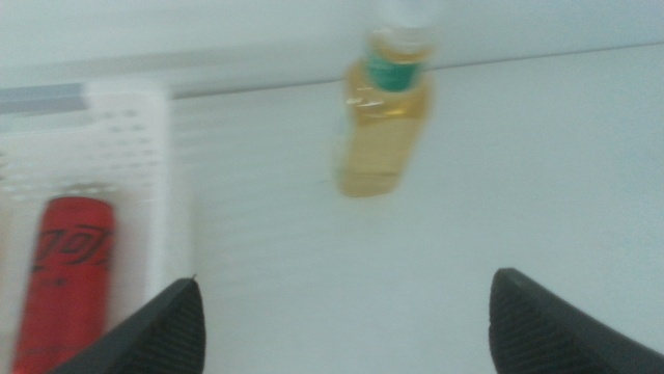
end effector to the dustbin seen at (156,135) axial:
23.1 centimetres
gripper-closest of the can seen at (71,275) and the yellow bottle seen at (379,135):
the yellow bottle
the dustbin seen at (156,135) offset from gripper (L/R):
13.1 centimetres left
